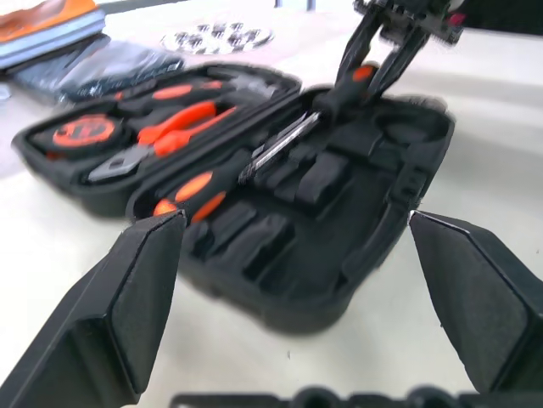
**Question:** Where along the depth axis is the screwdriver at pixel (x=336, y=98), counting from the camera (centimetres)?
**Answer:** The camera is 26.9 centimetres from the screwdriver at pixel (x=336, y=98).

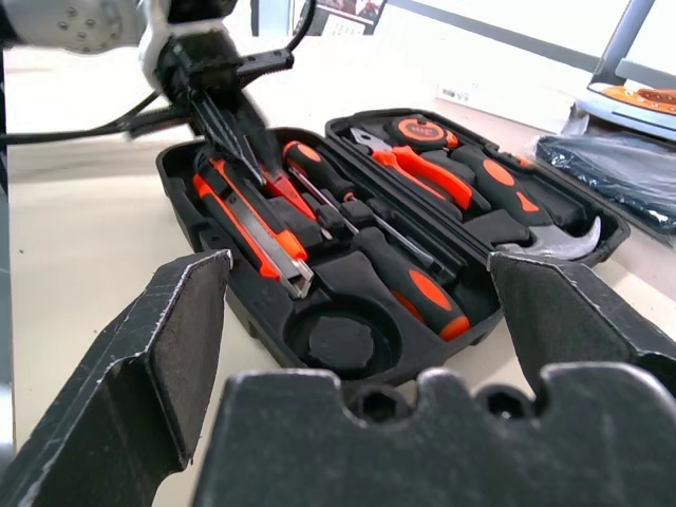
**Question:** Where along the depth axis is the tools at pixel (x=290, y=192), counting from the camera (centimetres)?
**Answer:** The camera is 28.8 centimetres from the tools at pixel (x=290, y=192).

